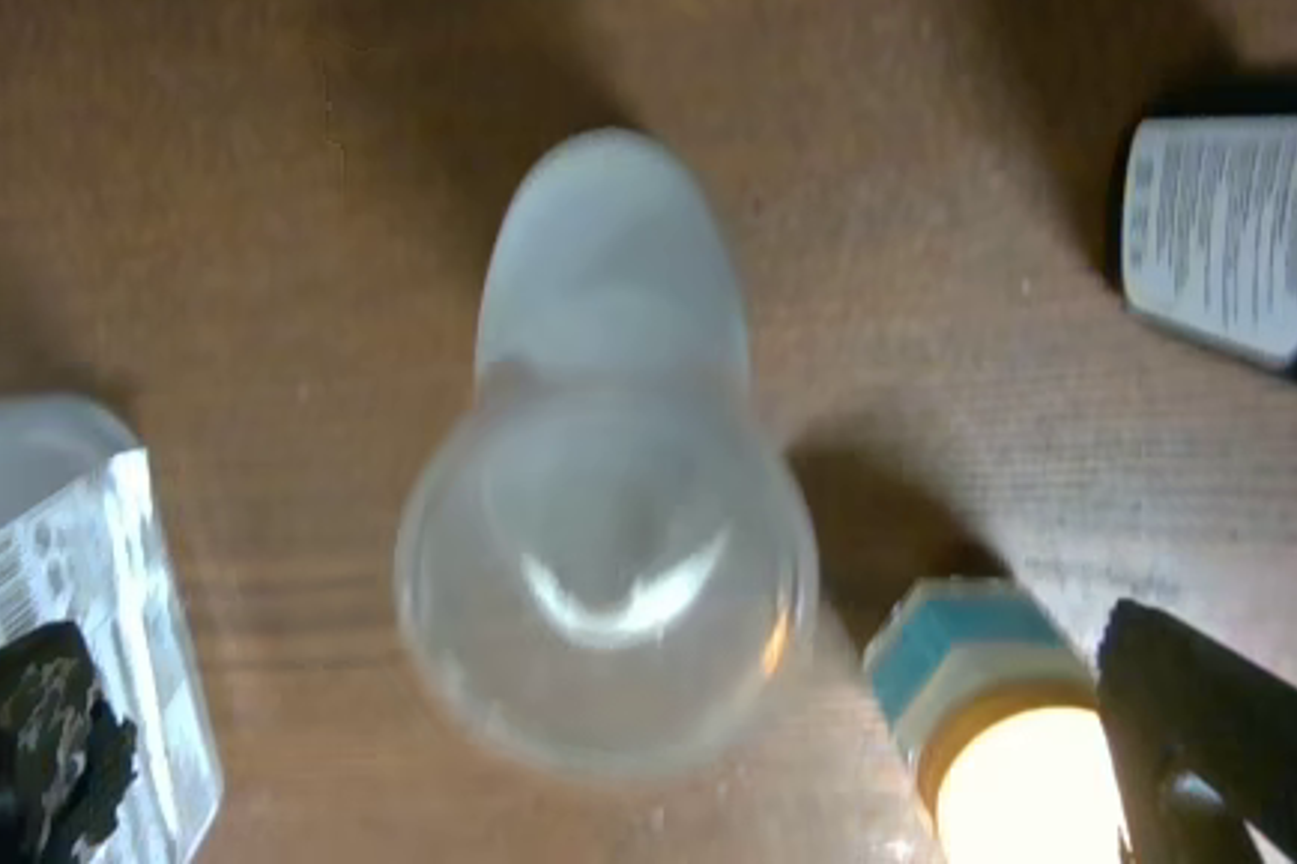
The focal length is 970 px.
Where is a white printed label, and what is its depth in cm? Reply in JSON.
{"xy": [1229, 210], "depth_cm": 15.1}
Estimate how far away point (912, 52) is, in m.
0.192
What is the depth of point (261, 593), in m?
0.226
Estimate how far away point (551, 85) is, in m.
0.199
